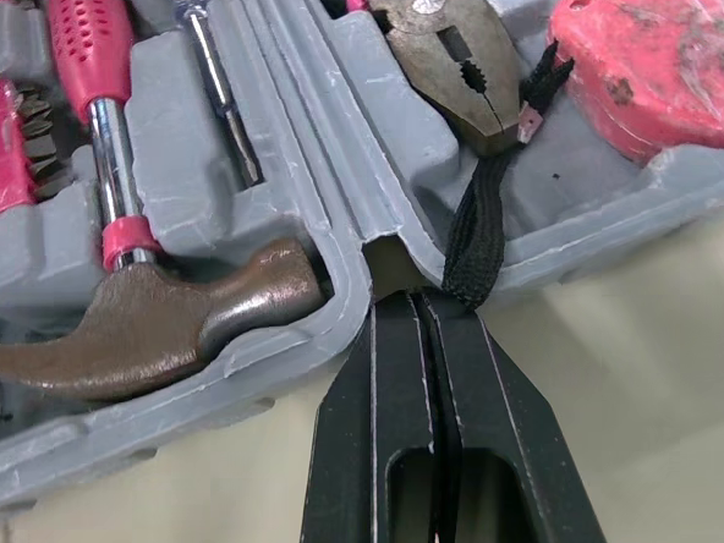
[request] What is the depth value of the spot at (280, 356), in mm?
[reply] 80
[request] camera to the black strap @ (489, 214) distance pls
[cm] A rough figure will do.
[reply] 9
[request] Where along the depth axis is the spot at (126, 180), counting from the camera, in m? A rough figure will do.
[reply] 0.11
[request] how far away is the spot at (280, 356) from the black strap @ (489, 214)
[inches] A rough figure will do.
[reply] 2
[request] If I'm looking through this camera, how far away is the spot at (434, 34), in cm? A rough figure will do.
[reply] 11
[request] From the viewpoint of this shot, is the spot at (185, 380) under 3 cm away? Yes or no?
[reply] no
